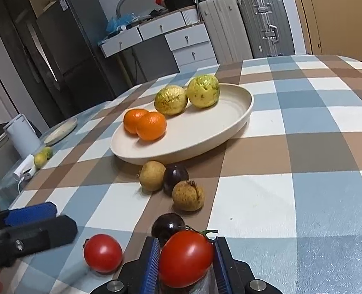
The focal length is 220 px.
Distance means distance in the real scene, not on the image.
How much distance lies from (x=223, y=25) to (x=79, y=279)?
1942mm

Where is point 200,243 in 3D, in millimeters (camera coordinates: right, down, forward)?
(10, 51, 109)

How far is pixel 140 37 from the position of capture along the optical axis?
1874mm

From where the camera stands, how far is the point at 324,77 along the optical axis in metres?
0.34

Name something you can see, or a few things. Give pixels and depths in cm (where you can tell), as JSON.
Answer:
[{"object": "larger tomato", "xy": [185, 260], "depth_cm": 10.2}, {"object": "round tomato", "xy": [102, 252], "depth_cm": 14.0}, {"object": "cream plate", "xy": [210, 132]}, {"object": "dark plum", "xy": [167, 226], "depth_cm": 14.8}]

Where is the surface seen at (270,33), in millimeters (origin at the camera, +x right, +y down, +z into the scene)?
(712, -983, 1548)

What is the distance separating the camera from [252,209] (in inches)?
6.29

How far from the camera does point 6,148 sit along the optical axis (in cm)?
104.8

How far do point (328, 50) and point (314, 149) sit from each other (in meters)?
2.61

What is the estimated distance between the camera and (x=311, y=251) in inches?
4.40

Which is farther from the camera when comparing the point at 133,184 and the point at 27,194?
the point at 27,194

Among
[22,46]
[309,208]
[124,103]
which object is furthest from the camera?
[22,46]

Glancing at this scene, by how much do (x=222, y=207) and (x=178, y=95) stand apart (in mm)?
215

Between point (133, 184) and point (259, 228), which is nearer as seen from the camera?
point (259, 228)

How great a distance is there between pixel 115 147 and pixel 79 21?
87.43 inches

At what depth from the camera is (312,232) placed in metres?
0.12

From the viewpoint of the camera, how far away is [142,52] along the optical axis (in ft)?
7.55

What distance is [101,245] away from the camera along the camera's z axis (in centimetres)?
14.4
